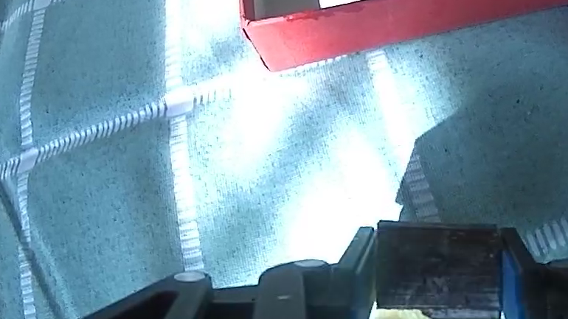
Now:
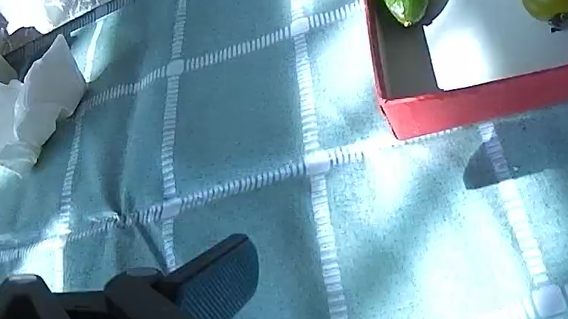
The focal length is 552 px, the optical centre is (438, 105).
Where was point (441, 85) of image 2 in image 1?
[321, 4]
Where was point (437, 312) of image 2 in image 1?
hidden
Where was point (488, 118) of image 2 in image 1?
[378, 44]
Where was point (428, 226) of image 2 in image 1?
[302, 176]
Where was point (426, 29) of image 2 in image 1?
out of view
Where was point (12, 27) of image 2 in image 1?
out of view
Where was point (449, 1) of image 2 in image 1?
out of view
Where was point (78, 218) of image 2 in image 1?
out of view
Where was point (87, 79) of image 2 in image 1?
out of view
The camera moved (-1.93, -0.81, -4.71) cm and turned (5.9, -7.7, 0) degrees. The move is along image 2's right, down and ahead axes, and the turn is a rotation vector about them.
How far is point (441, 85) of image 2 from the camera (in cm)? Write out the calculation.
Match in image 1: (321, 4)
Lens distortion: small
With the camera's turn undone = (321, 4) rotated by (-5.9, 7.7, 0) degrees = (398, 63)
Disparity in x = 398 - 441 = -43 px
Pixels from centre = 398 - 438 = -40 px
Depth = (focal length · move right - pixels from centre · move ahead) / disparity = (552 · (-1.93) - (-40) · (-4.71)) / (-43) = (-1065.36 - 188.4) / (-43) = -1253.76 / (-43) = 29.2 cm
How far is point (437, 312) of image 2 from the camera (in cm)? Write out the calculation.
Match in image 1: hidden, so can't triangulate
Depth ≈ 22.4 cm
